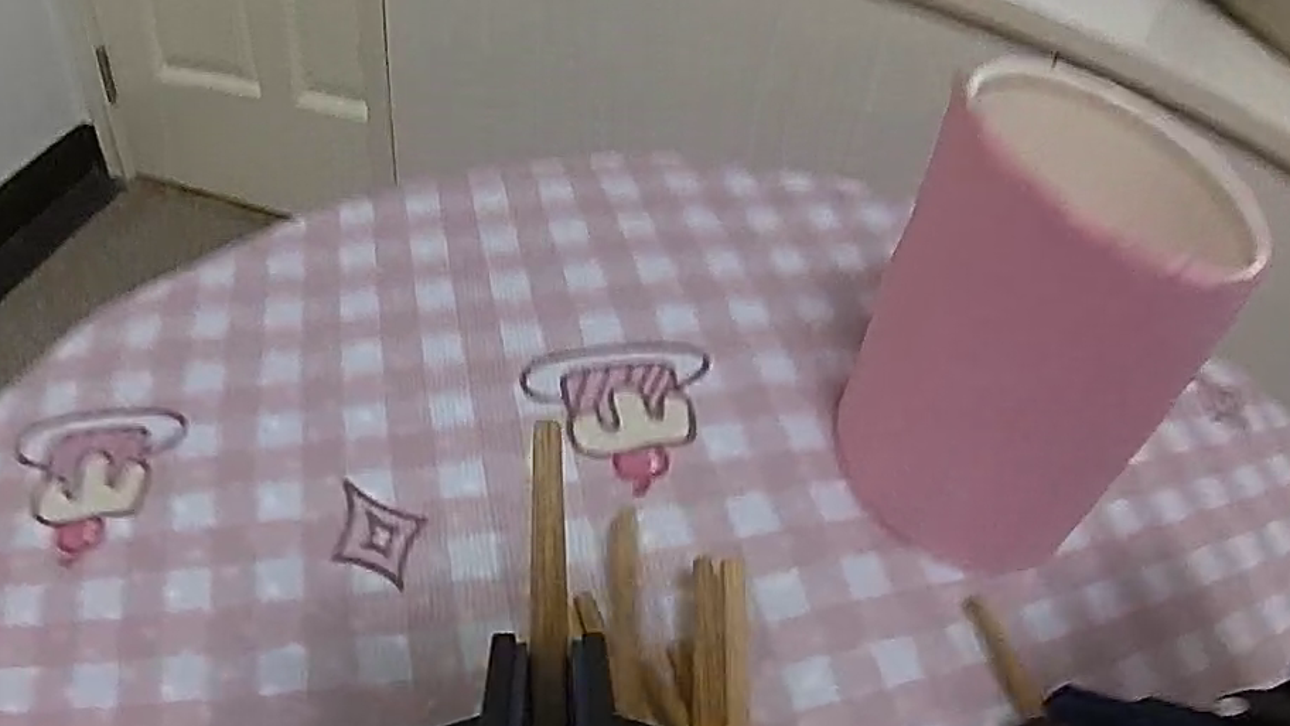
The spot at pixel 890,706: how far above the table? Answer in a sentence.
Measured up from the table, the spot at pixel 890,706 is at 0.000 metres.
